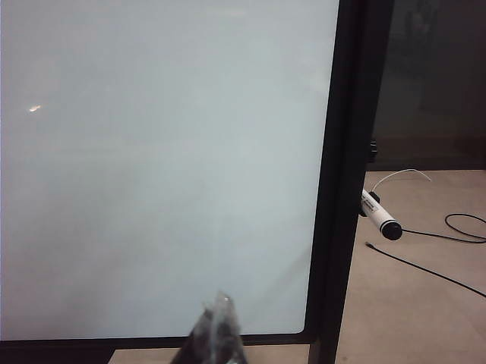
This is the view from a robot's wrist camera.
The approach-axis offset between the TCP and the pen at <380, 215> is 17 cm.
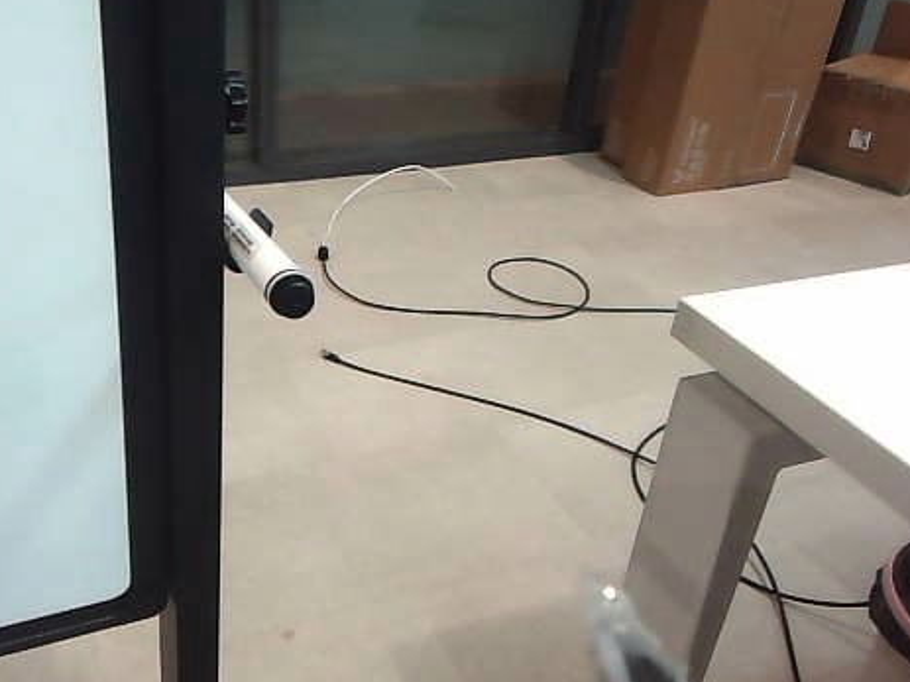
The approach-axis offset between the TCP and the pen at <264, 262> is 19 cm.
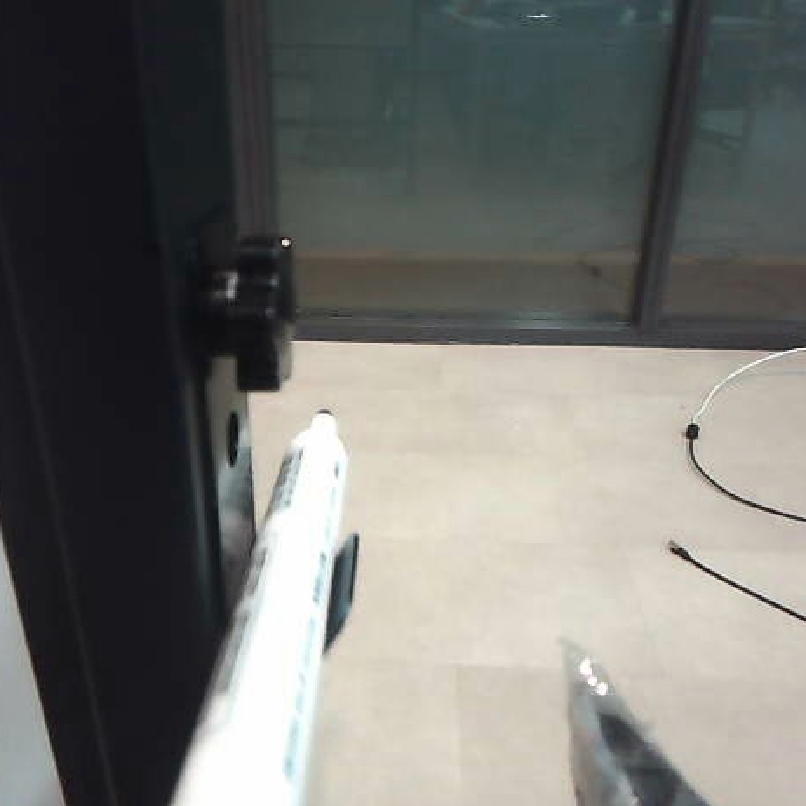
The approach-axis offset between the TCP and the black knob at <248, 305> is 3 cm.
